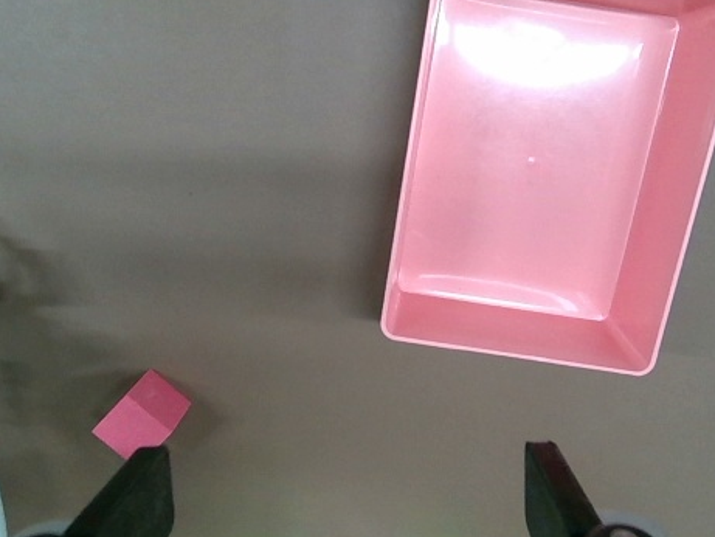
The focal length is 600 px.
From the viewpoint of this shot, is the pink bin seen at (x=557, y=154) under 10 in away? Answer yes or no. no
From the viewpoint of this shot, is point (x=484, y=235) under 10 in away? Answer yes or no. no
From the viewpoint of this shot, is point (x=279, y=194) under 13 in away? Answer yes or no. no
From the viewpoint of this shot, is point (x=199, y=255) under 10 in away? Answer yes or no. no
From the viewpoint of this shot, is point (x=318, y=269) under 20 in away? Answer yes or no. no
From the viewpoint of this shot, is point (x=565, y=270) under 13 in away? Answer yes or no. no
